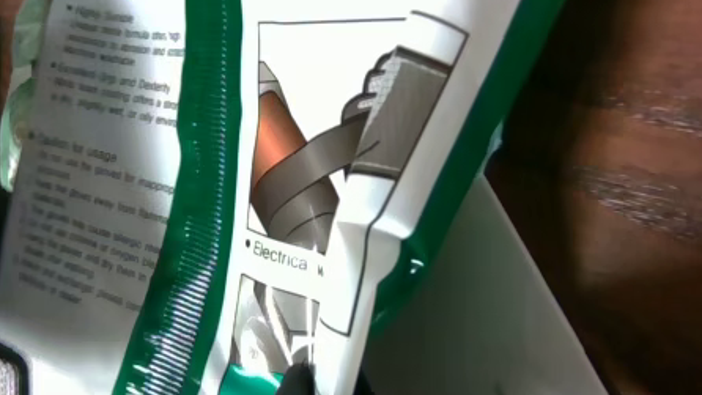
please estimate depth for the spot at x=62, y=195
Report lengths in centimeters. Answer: From where the picture was taken, the spot at x=62, y=195 is about 13.0 centimeters away.
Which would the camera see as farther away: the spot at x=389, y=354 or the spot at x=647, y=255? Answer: Depth comparison of the spot at x=389, y=354 and the spot at x=647, y=255: the farther is the spot at x=389, y=354.
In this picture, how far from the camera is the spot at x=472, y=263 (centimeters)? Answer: Looking through the camera, the spot at x=472, y=263 is about 8.6 centimeters away.
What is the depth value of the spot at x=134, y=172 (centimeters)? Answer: In this image, the depth of the spot at x=134, y=172 is roughly 12.3 centimeters.
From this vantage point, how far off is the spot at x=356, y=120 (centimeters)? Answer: Seen from the camera, the spot at x=356, y=120 lies at a depth of 8.7 centimeters.
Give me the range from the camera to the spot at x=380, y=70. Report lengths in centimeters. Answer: Along the camera's viewing axis, the spot at x=380, y=70 is 8.4 centimeters out.
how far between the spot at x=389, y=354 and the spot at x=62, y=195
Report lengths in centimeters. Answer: Straight-line distance, the spot at x=389, y=354 to the spot at x=62, y=195: 9.6 centimeters.
